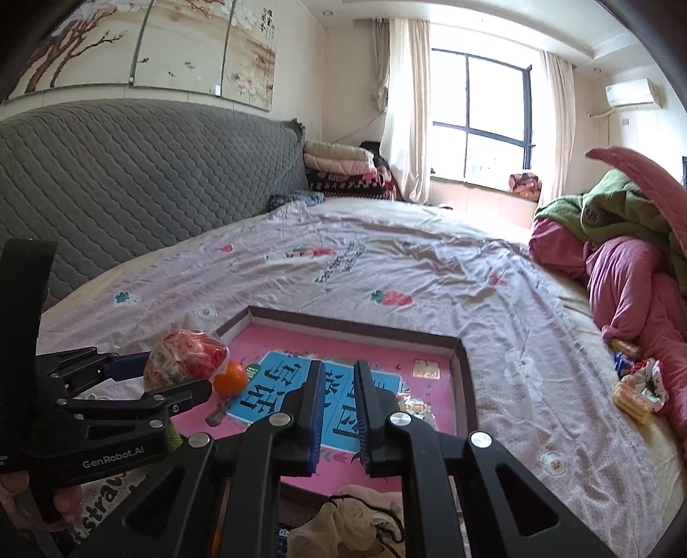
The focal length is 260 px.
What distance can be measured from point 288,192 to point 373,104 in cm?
165.0

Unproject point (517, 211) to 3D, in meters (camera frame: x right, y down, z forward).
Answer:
(1.936, -0.981, 2.309)

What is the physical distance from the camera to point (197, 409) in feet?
0.749

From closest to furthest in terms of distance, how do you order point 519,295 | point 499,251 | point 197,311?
point 197,311, point 519,295, point 499,251

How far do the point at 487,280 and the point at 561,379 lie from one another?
1.021 ft

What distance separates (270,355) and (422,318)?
24.5 cm

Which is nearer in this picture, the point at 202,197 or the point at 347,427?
the point at 347,427

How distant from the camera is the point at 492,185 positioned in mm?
2380

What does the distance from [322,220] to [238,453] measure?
95.8 cm

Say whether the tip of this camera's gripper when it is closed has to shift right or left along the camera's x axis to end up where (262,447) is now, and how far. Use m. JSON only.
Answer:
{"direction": "left", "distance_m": 0.023}

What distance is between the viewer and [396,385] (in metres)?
0.276

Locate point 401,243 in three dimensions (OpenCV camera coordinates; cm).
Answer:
(17.0, -16.3, 72.3)

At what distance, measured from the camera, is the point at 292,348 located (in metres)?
0.336

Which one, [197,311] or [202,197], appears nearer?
[197,311]

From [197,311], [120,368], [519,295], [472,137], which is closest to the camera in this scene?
[120,368]

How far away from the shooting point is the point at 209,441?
6.3 cm

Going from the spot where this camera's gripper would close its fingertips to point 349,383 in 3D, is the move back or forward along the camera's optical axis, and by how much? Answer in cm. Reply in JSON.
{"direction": "forward", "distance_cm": 14.9}

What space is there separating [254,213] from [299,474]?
52.56 inches

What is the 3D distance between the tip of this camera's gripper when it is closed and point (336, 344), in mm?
215

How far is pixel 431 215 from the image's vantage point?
51.69 inches

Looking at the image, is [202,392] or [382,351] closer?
[202,392]

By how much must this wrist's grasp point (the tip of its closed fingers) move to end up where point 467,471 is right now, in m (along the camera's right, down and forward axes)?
(0.034, 0.012, -0.073)

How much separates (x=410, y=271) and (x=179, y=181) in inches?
33.51

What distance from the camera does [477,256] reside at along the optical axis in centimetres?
67.9

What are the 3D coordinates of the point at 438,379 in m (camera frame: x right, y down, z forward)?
(0.112, 0.091, 0.280)

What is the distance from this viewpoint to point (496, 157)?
8.634ft

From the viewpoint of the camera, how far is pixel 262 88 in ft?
4.411
